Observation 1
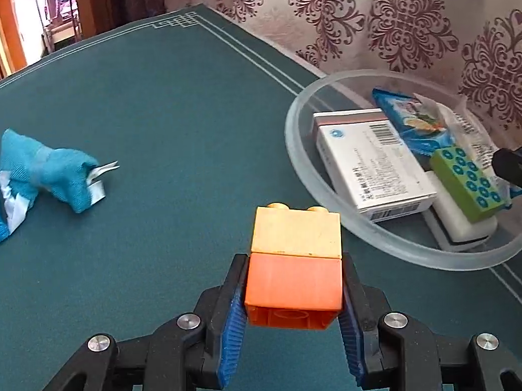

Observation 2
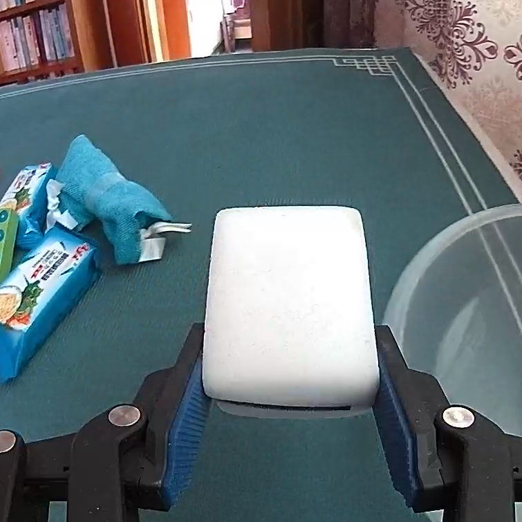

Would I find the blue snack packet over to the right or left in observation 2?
Left.

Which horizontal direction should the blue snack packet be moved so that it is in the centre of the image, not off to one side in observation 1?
Left.

